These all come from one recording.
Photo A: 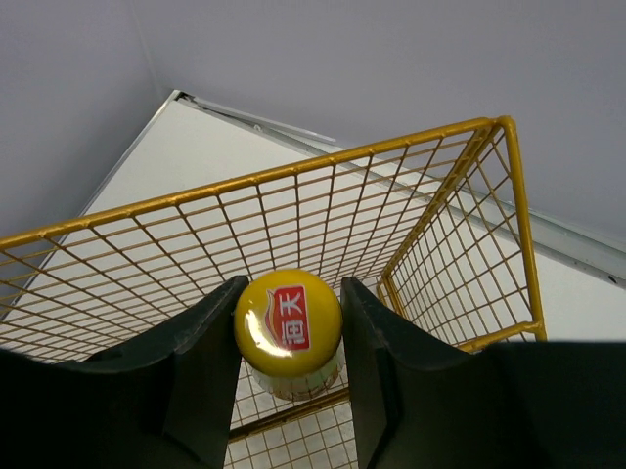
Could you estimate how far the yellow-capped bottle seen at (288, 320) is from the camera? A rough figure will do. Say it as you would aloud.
Five inches
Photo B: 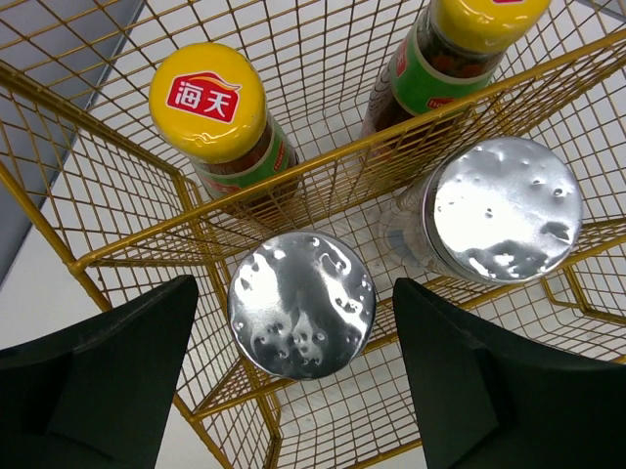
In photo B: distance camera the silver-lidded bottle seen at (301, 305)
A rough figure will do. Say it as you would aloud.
Six inches
